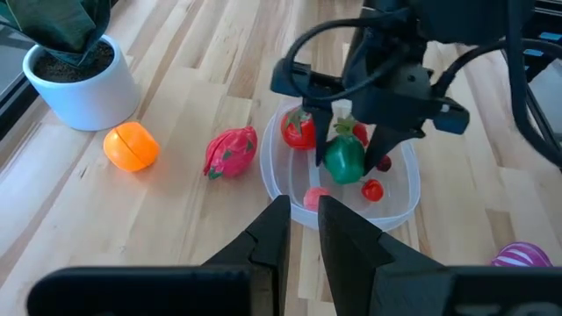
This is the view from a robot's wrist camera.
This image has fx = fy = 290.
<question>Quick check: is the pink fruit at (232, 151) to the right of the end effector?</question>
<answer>no</answer>
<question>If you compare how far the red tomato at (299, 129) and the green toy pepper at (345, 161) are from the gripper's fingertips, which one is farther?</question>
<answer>the red tomato</answer>
